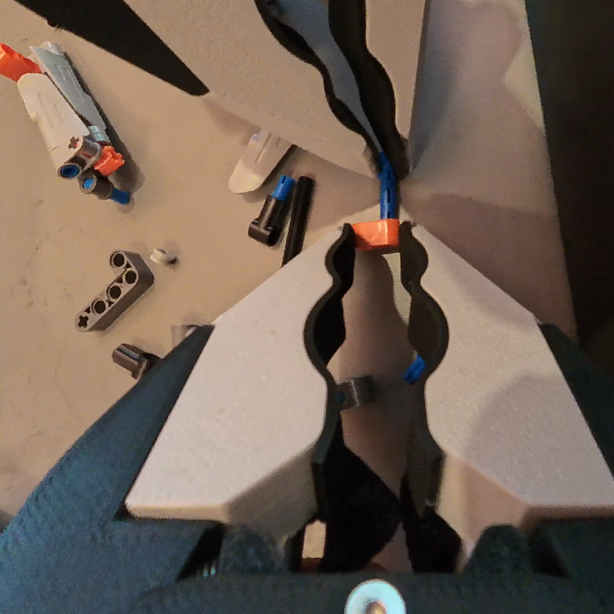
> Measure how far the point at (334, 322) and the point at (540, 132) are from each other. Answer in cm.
approx 9.1 centimetres
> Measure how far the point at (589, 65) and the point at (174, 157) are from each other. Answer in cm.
approx 14.0 centimetres
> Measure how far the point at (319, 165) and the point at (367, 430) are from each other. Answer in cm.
approx 8.9 centimetres
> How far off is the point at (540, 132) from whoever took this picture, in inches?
Maybe 5.3 inches.
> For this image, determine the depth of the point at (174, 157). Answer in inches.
It's 7.3 inches away.
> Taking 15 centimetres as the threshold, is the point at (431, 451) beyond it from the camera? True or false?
false
